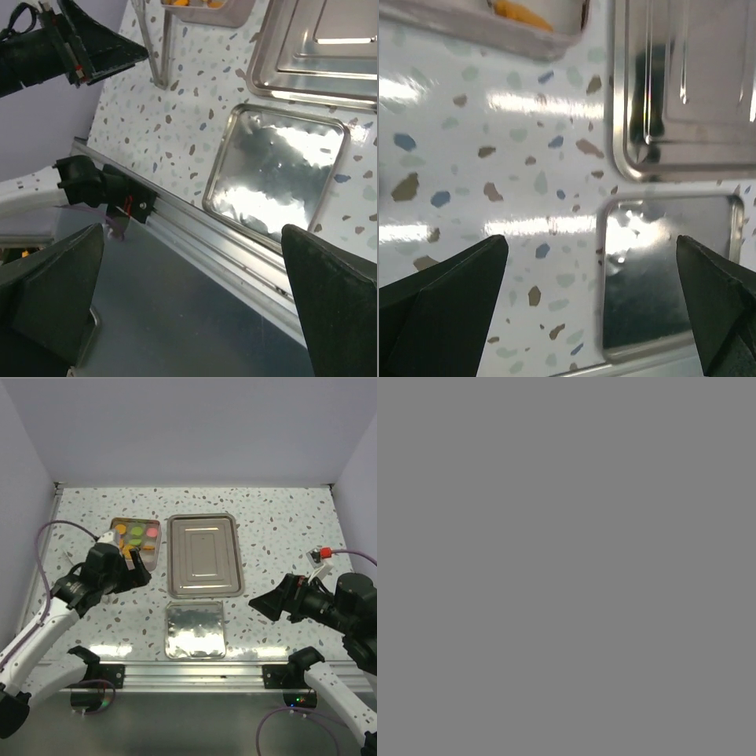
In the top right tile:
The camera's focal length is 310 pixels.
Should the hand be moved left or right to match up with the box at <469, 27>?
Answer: Left
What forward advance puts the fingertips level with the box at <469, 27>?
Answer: Roughly 15.5cm
